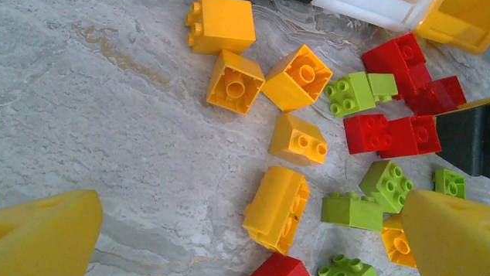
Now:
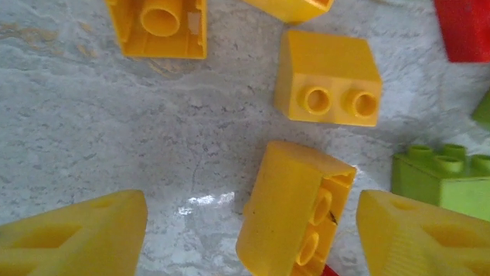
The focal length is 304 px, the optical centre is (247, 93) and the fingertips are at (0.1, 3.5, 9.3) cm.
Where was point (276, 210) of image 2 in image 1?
[278, 194]
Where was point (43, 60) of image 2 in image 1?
[156, 91]
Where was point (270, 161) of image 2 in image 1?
[274, 171]
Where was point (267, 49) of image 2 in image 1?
[269, 121]
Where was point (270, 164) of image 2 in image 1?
[274, 172]
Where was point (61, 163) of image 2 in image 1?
[144, 153]
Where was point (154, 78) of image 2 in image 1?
[212, 119]
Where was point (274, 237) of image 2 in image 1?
[276, 209]
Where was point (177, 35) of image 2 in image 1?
[235, 100]
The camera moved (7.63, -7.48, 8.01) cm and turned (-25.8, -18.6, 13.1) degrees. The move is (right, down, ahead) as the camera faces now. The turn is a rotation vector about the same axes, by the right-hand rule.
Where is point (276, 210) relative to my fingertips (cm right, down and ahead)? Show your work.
In image 1: (278, 194)
Lens distortion: small
With the camera's turn undone = (278, 194) rotated by (25.8, 18.6, -13.1) degrees = (390, 34)
Disparity in y = 34 − 210 = -176 px
Pixels from centre = 34 − 93 = -59 px
Depth = (focal length × move down − pixels from centre × move ahead) / disparity = (304 × (-7.48) − (-59) × 8.01) / (-176) = (-2273.92 − (-472.59)) / (-176) = -1801.33 / (-176) = 10.2 cm
Right of the camera = (x − centre x) × depth / focal length = (276 − 247) × 10.2 / 304 = 1.0 cm
Down from the camera = (y − centre y) × depth / focal length = (210 − 93) × 10.2 / 304 = 3.9 cm
Offset = (right, down, depth) − fingertips = (1.0, 3.9, 10.2) − (0.1, 3.5, 9.3) = (0.9, 0.4, 0.9) cm
If I closed now, would that point be between the fingertips? maybe
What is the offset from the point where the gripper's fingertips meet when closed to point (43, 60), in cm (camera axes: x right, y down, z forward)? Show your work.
In image 1: (156, 91)
Lens distortion: small
With the camera's turn undone = (156, 91) rotated by (25.8, 18.6, -13.1) degrees = (240, -42)
Disparity in x = 240 − 43 = 197 px
Pixels from centre = 240 − 247 = -7 px
Depth = (focal length × move right − pixels from centre × move ahead) / disparity = (304 × 7.63 − (-7) × 8.01) / 197 = (2319.52 − (-56.07)) / 197 = 2375.59 / 197 = 12.1 cm
Right of the camera = (x − centre x) × depth / focal length = (43 − 247) × 12.1 / 304 = -8.1 cm
Down from the camera = (y − centre y) × depth / focal length = (60 − 93) × 12.1 / 304 = -1.3 cm
Offset = (right, down, depth) − fingertips = (-8.1, -1.3, 12.1) − (0.1, 3.5, 9.3) = (-8.2, -4.8, 2.8) cm
If I closed now, would that point be between the fingertips? no
